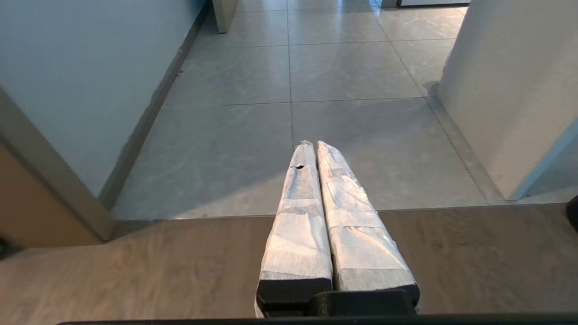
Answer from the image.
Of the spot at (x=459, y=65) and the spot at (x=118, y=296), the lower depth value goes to the spot at (x=118, y=296).
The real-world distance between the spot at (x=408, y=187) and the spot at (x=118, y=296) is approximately 35.5 inches.
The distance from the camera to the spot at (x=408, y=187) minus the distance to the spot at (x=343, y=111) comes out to -12.1 inches.
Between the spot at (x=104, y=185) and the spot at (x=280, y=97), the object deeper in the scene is the spot at (x=280, y=97).
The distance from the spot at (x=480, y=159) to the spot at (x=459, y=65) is 15.0 inches.
